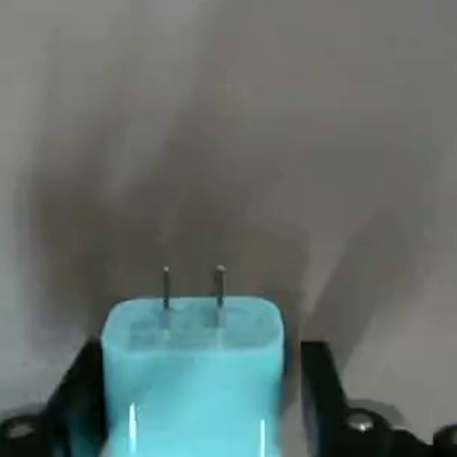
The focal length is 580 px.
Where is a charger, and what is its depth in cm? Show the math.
Pixel: (191, 363)
Endpoints: (105, 390), (280, 390)
Apparent size = 280 - 105 = 175 px
Physical size: about 3.9 cm
Depth = focal length * physical size / apparent size = 580 * 3.9 / 175 = 12.9 cm
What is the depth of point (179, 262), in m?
0.152
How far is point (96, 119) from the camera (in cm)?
14.2
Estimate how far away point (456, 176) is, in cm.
15.2
